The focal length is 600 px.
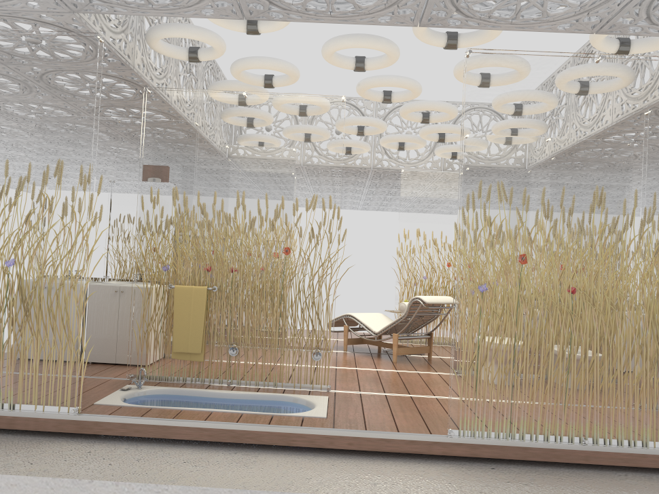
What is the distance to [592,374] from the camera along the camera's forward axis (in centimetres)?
397

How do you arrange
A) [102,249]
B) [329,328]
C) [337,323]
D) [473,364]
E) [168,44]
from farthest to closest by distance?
[337,323]
[102,249]
[168,44]
[329,328]
[473,364]

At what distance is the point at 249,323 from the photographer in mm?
5279

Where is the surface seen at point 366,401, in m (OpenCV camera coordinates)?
(0.30, 1.27, 4.95)

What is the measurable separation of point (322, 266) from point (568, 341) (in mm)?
2142

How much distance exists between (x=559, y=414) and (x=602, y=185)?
5.07 ft

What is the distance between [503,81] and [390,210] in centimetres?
1337

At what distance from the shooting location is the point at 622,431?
3.96 m

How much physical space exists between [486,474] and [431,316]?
361 cm

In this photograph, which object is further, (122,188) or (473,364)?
(122,188)

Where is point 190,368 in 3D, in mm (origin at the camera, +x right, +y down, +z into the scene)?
(-1220, 1071, 5276)

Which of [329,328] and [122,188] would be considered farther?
[122,188]

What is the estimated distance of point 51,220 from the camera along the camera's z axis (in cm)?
408

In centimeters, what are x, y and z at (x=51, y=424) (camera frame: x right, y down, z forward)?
(-188, 120, 405)

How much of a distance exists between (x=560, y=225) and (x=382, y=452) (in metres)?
1.95

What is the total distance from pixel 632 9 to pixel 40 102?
3907mm

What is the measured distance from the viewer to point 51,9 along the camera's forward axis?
13.8ft

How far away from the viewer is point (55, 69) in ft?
13.5

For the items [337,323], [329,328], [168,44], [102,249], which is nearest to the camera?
[329,328]

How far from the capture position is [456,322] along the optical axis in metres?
4.00

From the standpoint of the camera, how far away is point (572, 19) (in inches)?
156

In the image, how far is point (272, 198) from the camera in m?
5.31

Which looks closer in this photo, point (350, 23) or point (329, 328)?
point (350, 23)
